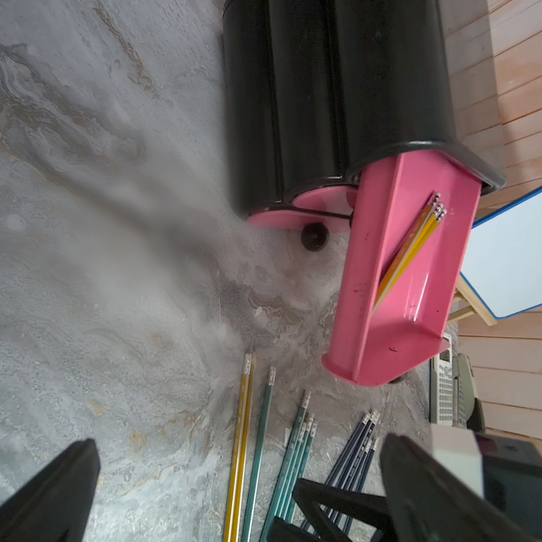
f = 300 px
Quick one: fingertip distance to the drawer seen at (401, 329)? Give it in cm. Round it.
27 cm
